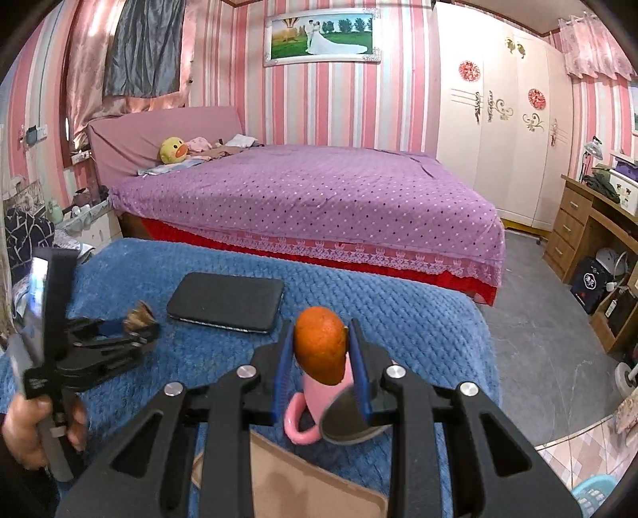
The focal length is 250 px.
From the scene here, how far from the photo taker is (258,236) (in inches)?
38.24

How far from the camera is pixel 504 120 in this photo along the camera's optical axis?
142.7cm

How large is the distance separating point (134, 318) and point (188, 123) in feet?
7.613

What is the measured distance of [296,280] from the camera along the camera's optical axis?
1.077 feet

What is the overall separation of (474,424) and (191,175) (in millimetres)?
1457

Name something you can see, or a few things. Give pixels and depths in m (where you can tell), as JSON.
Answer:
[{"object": "brown cardboard box", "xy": [303, 482]}, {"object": "wad", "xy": [138, 317], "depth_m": 0.211}, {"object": "purple bed", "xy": [311, 195], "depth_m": 0.863}, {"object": "pink mug", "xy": [315, 399], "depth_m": 0.152}, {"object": "wooden desk", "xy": [590, 223]}, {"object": "orange peel", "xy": [319, 345], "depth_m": 0.103}]

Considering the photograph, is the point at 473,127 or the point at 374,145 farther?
the point at 374,145

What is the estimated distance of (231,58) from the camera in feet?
6.981

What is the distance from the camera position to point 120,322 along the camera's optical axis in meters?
0.204

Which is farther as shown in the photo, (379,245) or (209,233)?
(209,233)

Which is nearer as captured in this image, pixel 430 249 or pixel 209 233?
pixel 430 249

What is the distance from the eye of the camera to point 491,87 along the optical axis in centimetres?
131.2

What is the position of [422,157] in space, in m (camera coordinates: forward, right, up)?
(1.859, 0.892, 0.906)

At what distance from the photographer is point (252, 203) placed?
0.905 m

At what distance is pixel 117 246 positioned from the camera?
41.5cm

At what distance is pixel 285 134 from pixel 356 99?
916 millimetres

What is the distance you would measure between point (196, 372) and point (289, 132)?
112.90 inches

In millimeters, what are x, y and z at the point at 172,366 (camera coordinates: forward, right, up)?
(216, -161, -115)
